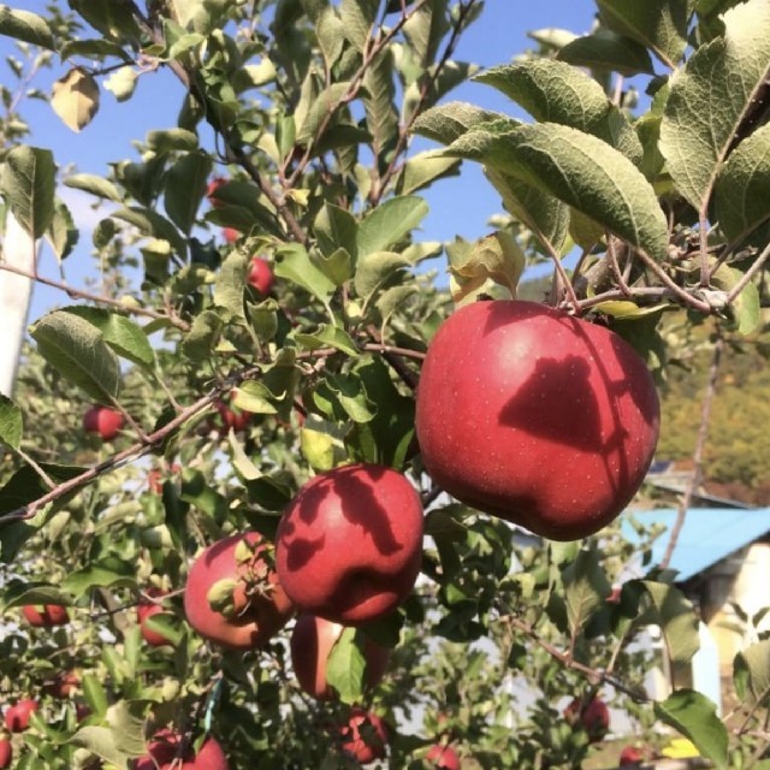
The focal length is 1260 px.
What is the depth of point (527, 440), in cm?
43.6
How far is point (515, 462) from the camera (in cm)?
43.7
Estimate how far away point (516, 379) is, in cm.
43.4
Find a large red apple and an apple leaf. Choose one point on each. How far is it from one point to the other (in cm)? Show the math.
Large red apple: pixel (537, 416), depth: about 43.5 cm
Apple leaf: pixel (574, 176), depth: about 36.9 cm
Offset across the image: about 7.2 cm
Depth offset = 43.5 - 36.9 = 6.6 cm
Straight-line distance = sqrt(offset across the image^2 + depth offset^2) = sqrt(7.2^2 + 6.6^2) = 9.8 cm
